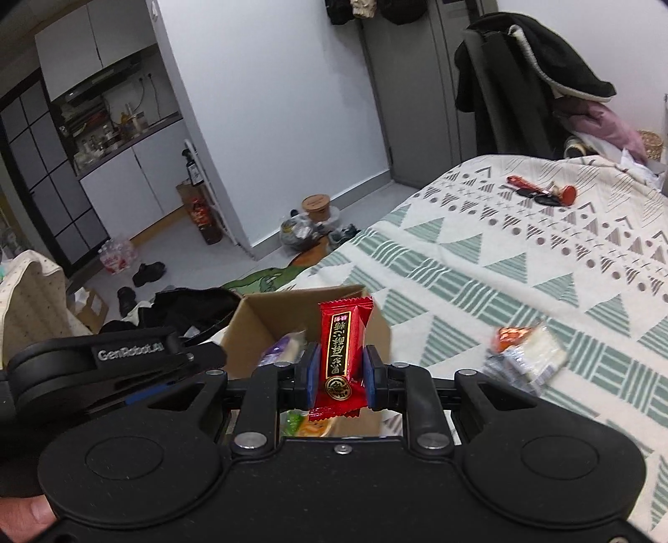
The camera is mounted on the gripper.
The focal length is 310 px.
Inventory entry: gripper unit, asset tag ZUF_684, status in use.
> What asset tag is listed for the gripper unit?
The asset tag listed is ZUF_684.
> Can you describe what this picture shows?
A black gripper holds a small red packaged item in a lived-in room with a patterned bed, an open box, a chair piled with clothes and a kitchen area in the background.
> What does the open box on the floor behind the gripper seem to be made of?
It seems to be made of brown cardboard.
> From where this photo was taken, how far away is the bed seen at (501, 259), in feet? Digits only.
1.3
> What's the depth of the spot at (295, 108) in this frame, in feet? Digits only.
4.1
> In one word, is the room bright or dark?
Bright
> Check if the red snack bar seen at (343, 347) is closer to camera than the spot at (374, 83). Return a boolean.
true
> How far away from the viewer does the spot at (284, 176) sit, in feet? Digits only.
4.5
